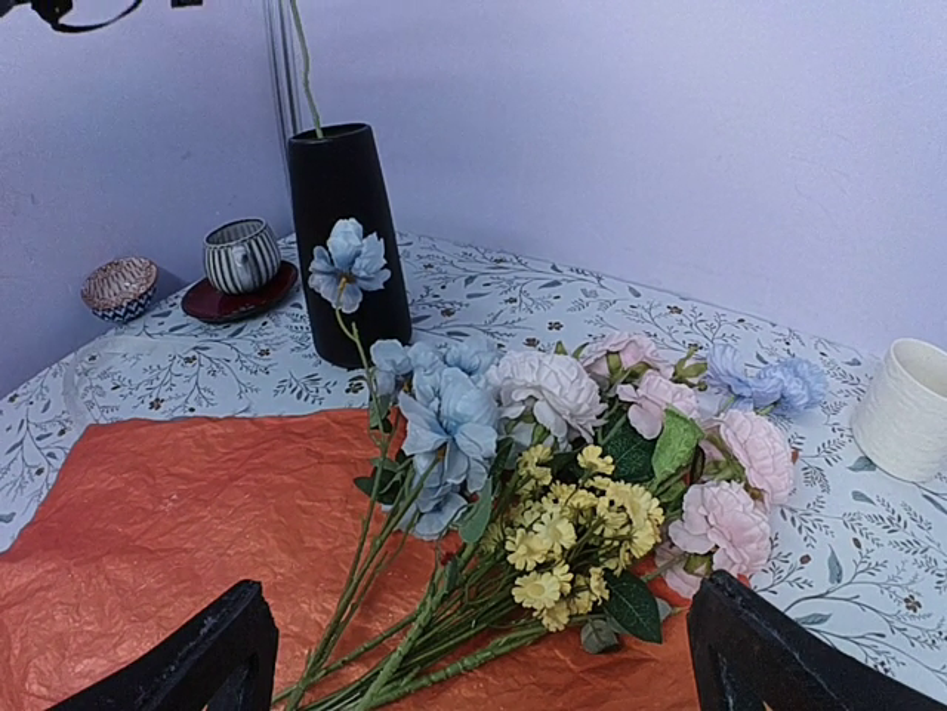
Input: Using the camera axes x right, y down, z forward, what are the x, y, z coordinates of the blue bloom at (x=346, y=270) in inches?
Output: [-3.9, -2.5, 14.8]
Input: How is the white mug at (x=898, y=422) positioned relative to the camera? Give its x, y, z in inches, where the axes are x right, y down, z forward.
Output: [13.1, 2.2, 11.7]
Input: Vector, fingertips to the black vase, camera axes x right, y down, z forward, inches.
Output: [-4.4, -7.4, 11.0]
